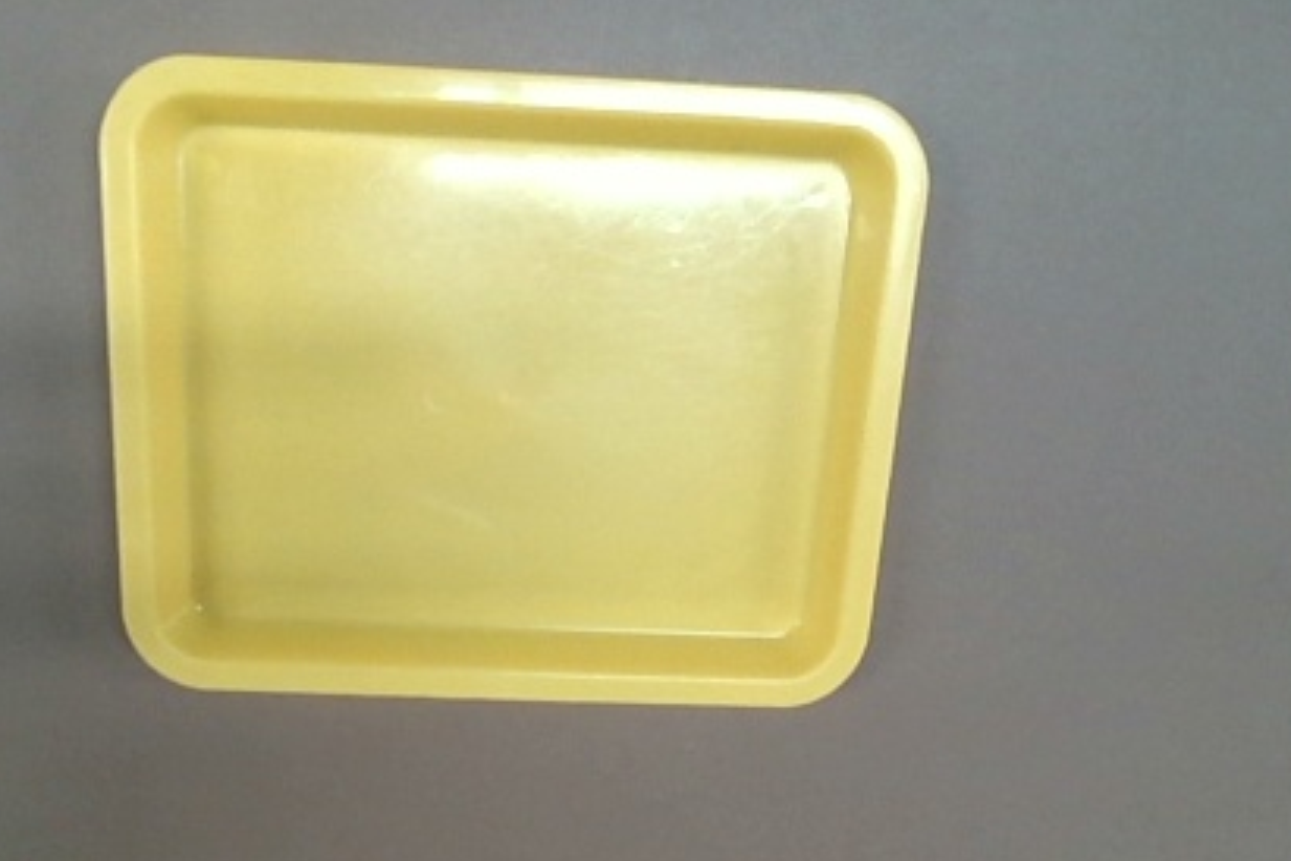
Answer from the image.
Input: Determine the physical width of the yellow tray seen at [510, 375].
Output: 33.3 cm
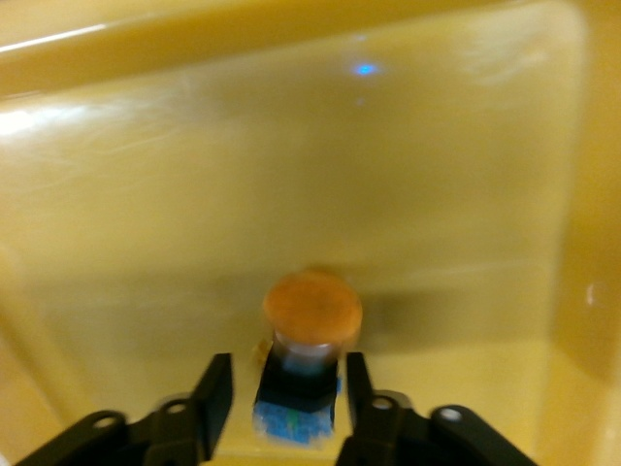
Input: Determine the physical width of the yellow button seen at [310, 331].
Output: 4.0 cm
